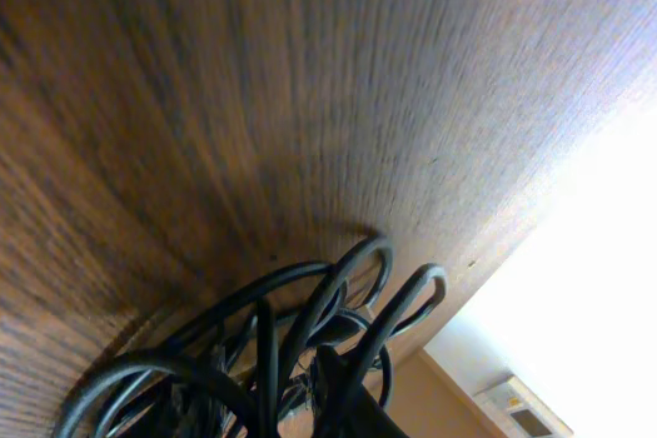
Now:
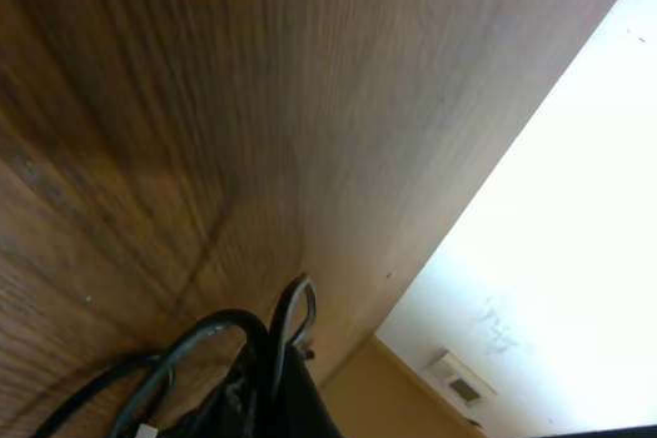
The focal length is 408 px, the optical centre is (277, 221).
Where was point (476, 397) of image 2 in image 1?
[545, 433]
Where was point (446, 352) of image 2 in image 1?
[511, 376]
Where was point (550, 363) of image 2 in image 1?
[656, 403]
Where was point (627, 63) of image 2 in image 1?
out of view
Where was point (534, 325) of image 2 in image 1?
[640, 353]
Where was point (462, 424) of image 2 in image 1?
out of view
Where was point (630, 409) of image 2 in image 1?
out of view
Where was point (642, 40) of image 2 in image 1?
out of view
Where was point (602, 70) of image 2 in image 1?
out of view
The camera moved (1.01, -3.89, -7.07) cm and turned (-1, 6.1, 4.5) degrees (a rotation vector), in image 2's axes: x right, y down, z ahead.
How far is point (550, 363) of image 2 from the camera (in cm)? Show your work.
Match in image 1: (656, 403)
Lens distortion: small
With the camera's turn undone = (656, 403) rotated by (1, -6.1, -4.5) degrees = (591, 353)
Disparity in x = 591 - 550 = 41 px
Pixels from centre = 591 - 277 = 314 px
Depth = (focal length * move right - pixels from centre * move ahead) / disparity = (408 * 1.01 - 314 * (-7.07)) / 41 = (412.08 - (-2219.98)) / 41 = 2632.06 / 41 = 64.2 cm
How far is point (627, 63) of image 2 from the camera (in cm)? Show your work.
Match in image 1: out of view, so can't triangulate
Depth: about 33.8 cm
